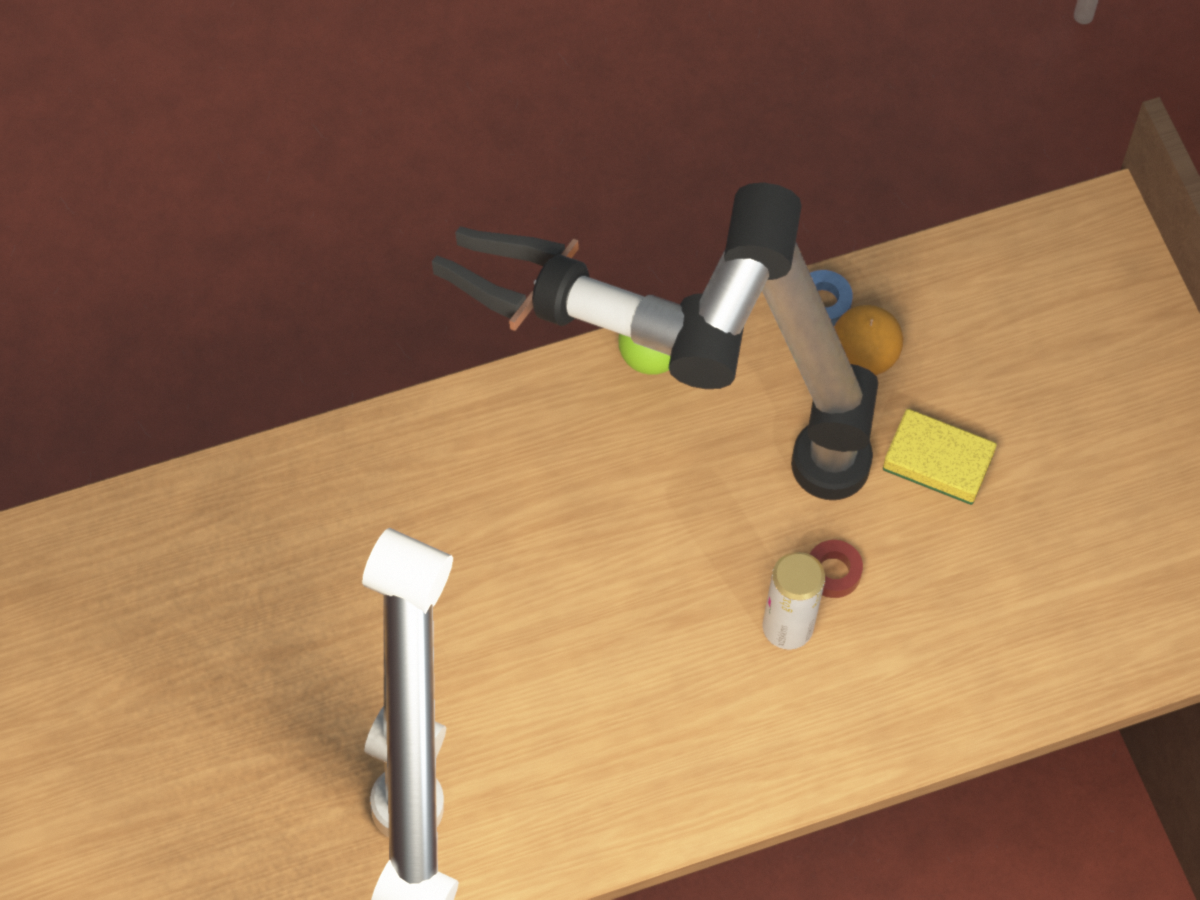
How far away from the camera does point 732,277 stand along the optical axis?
11.124 ft

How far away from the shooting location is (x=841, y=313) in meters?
3.87

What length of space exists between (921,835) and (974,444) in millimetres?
907

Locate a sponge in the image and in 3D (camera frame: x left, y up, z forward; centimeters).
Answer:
(939, 456), at (-35.7, -0.7, 379.2)

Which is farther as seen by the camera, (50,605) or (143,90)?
(143,90)

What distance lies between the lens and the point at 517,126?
5.00 metres

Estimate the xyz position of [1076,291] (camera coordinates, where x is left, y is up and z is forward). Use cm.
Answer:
(-51.8, 17.2, 391.9)

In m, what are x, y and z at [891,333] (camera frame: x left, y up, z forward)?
(-0.309, 0.123, 3.814)

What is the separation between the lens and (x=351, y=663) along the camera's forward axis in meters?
3.69

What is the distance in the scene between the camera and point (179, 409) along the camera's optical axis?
4.79 m

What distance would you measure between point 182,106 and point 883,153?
975 millimetres

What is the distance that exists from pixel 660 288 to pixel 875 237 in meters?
0.31

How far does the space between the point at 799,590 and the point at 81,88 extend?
1.79 m

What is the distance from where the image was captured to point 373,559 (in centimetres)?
310.8

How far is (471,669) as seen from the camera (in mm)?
3695

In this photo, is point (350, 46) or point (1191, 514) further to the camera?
point (350, 46)

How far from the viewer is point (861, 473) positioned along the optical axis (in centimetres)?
377.2
